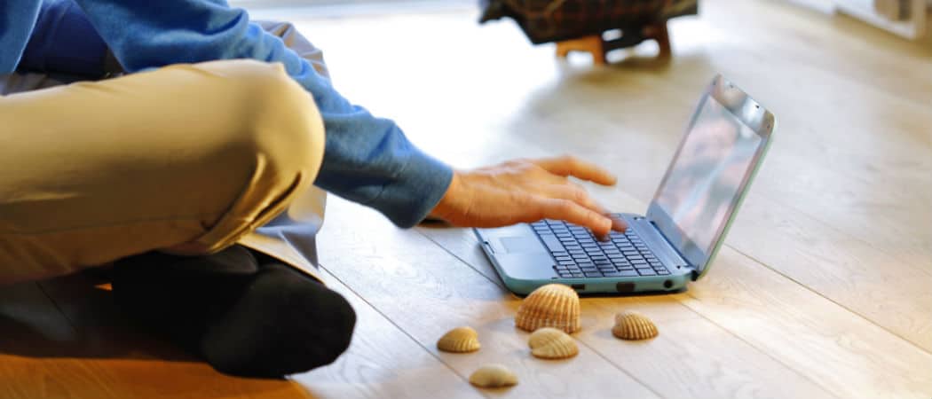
### How much distance lies between the laptop keyboard @ (596,251) and the sleeve cuff @ (414,191), point to point? In meters, please. Leave out the unit.
0.32

### how long the seashell @ (550,309) in real life
In meters, please. Leave out the unit.
0.06

### how long the laptop is? In meters, please. Leave out the unit.
0.31

### How far apart, point to point, are the seashell @ (550,309) and the laptop @ (667,217)? In meters, please. Leave out the unit.
0.25

